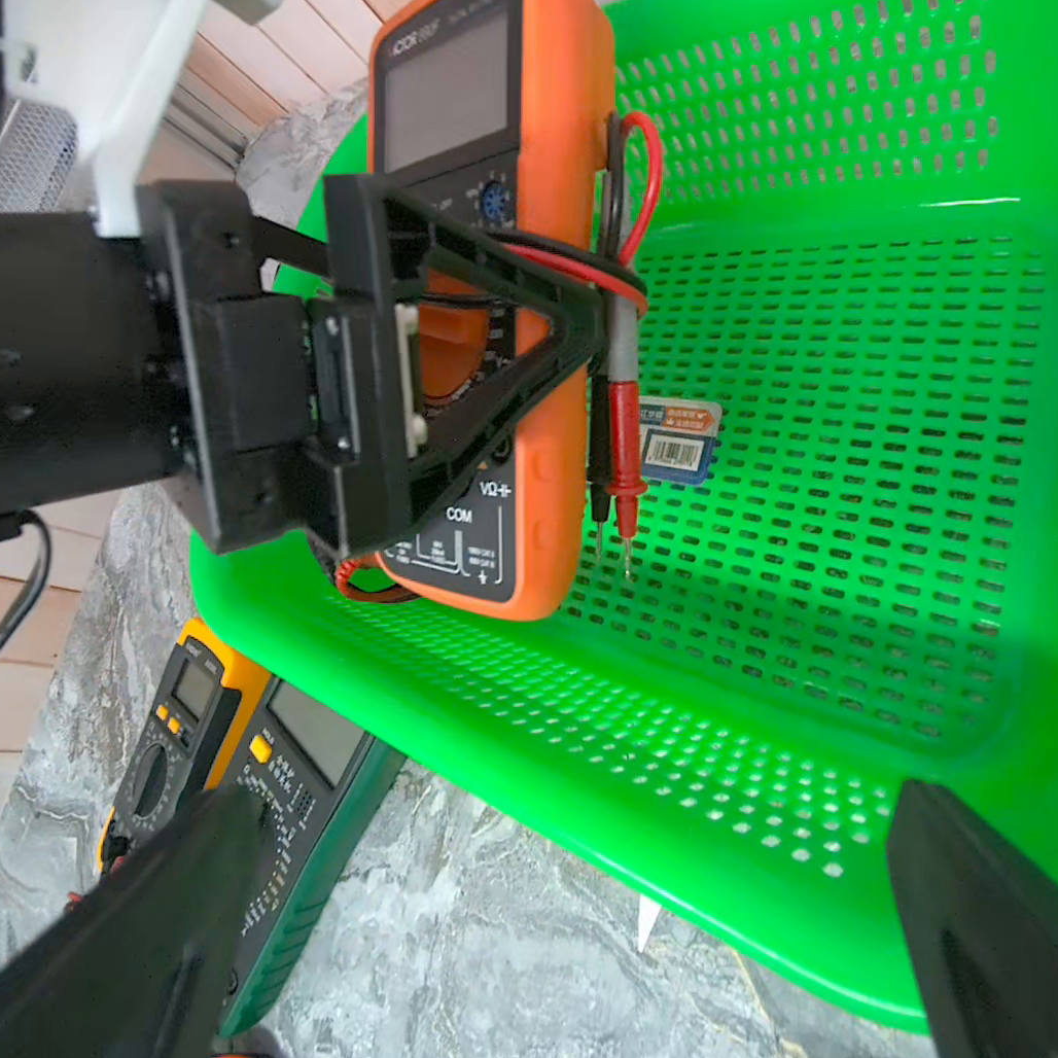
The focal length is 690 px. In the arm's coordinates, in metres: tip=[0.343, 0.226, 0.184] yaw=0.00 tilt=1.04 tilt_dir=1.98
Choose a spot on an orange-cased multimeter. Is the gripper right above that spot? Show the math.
Orange-cased multimeter: at (490, 60)
Going straight down, the gripper lands at: (819, 813)
Error right in the image ≈ -0.037 m
Error up in the image ≈ 0.178 m
Image right, in the arm's axes = (cos(yaw), sin(yaw)) = (cos(0.00), sin(0.00)) = (1.000, 0.000)
Image up, in the arm's axes = (-sin(yaw), cos(yaw)) = (0.000, 1.000)
Move = error right × image right + error up × image up = -0.037 × (1.000, 0.000) + 0.178 × (0.000, 1.000) = (-0.037, 0.178) m
New position = tip + move = (0.343, 0.226) + (-0.037, 0.178) = (0.306, 0.404) m
Length of the move = √((-0.037)² + 0.178²) = 0.182 m
Lined up (within 0.02 m)? 0.182 ≥ 0.02, so no
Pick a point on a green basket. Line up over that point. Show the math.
Green basket: at (991, 106)
Going straight down, the gripper lands at: (819, 813)
Error right in the image ≈ 0.082 m
Error up in the image ≈ 0.202 m
Image right, in the arm's axes = (cos(yaw), sin(yaw)) = (cos(0.00), sin(0.00)) = (1.000, 0.000)
Image up, in the arm's axes = (-sin(yaw), cos(yaw)) = (0.000, 1.000)
Move = error right × image right + error up × image up = 0.082 × (1.000, 0.000) + 0.202 × (0.000, 1.000) = (0.082, 0.202) m
New position = tip + move = (0.343, 0.226) + (0.082, 0.202) = (0.425, 0.428) m
Length of the move = √(0.082² + 0.202²) = 0.218 m
Lined up to begin with (within 0.02 m)? 0.218 ≥ 0.02, so no
